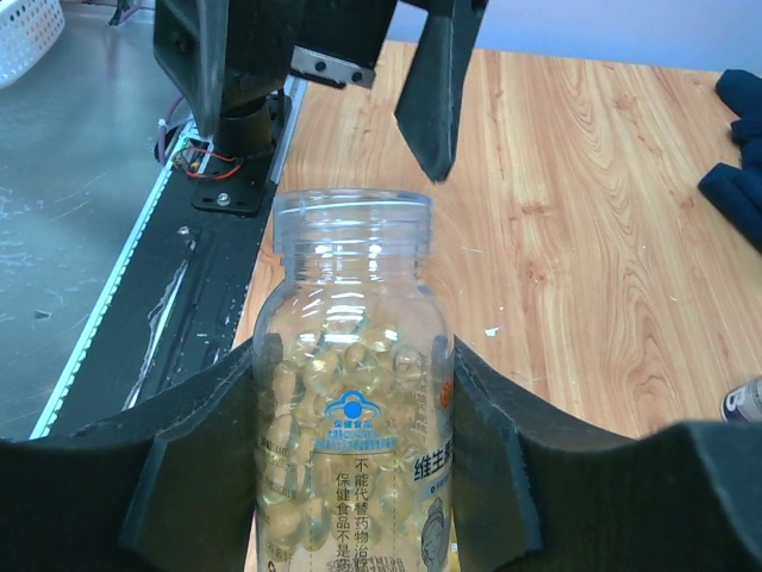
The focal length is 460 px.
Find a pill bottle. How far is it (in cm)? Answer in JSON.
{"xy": [353, 340], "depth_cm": 9.5}
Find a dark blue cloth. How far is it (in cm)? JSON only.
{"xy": [731, 187], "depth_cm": 50.5}
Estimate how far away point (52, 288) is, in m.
0.414
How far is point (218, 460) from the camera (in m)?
0.092
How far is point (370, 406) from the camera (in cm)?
9.4
